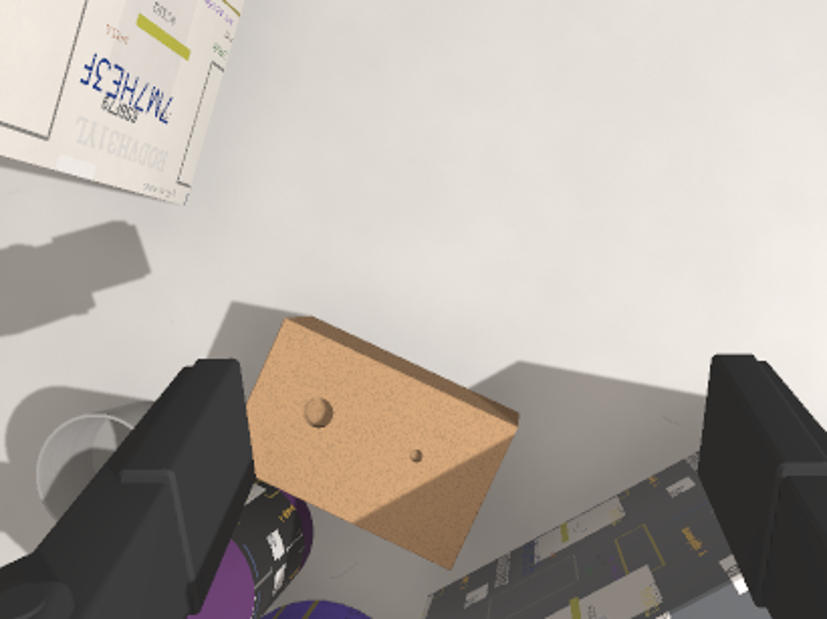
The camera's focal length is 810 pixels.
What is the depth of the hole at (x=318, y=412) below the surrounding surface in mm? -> 6 millimetres
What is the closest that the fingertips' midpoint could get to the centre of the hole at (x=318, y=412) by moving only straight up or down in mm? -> 79 millimetres
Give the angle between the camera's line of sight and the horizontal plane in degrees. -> 82°
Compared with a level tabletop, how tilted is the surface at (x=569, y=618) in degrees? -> 90°
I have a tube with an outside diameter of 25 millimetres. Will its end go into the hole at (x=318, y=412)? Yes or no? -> no
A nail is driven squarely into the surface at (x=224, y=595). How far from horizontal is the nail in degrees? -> 30°
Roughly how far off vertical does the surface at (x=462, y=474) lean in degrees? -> 90°
